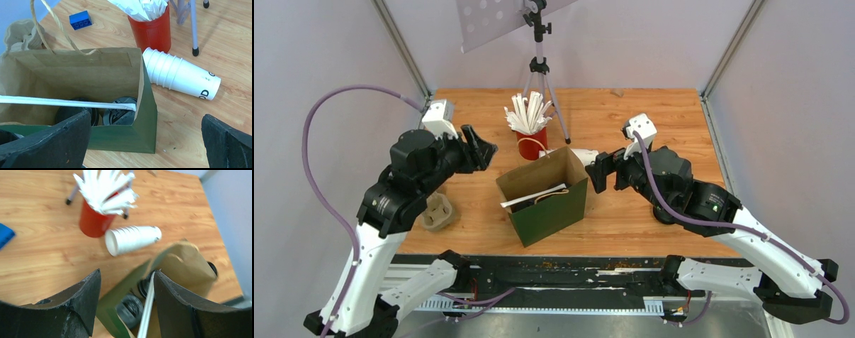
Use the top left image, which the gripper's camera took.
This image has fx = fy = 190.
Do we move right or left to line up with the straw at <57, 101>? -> left
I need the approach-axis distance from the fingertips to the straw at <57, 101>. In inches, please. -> 4.0 inches
